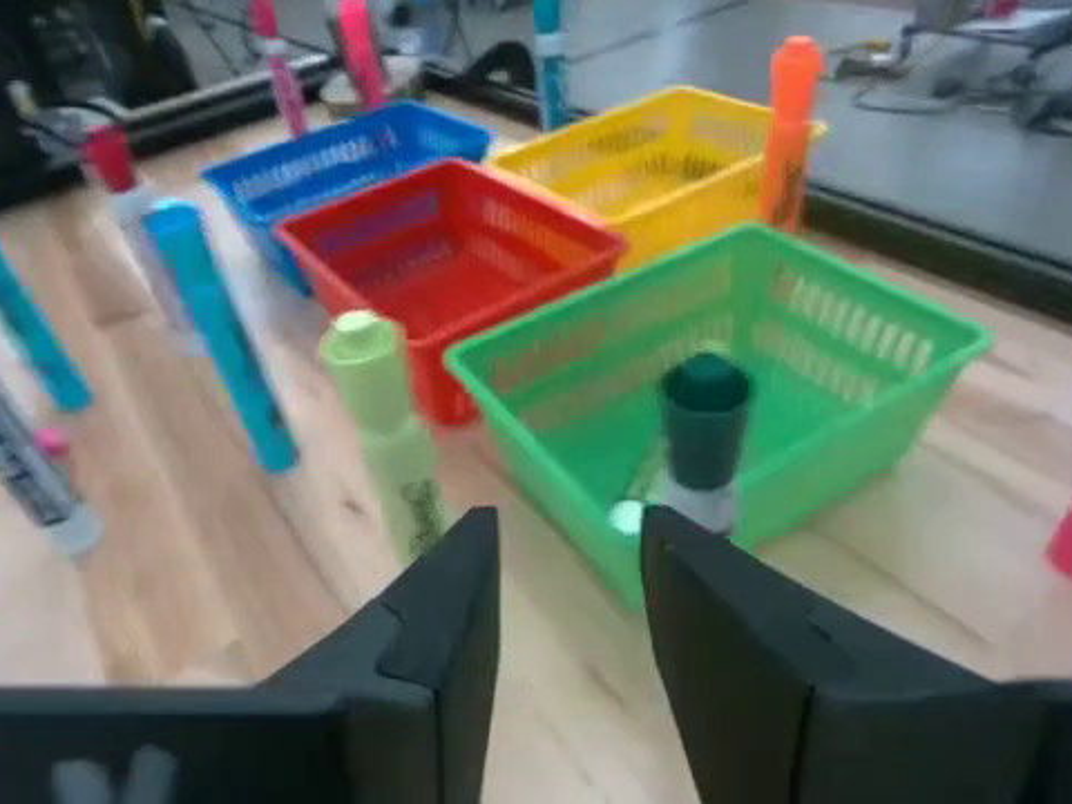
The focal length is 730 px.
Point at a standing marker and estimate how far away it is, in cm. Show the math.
Pixel: (700, 447)
Edges: (668, 443), (742, 443)
Size in the image = 742 - 668 = 74 px
Physical size ~ 1.4 cm
Depth = focal length * physical size / size in the image = 730 * 1.4 / 74 = 13.8 cm
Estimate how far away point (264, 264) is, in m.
0.463
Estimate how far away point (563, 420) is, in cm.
30.2
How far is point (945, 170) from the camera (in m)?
2.252
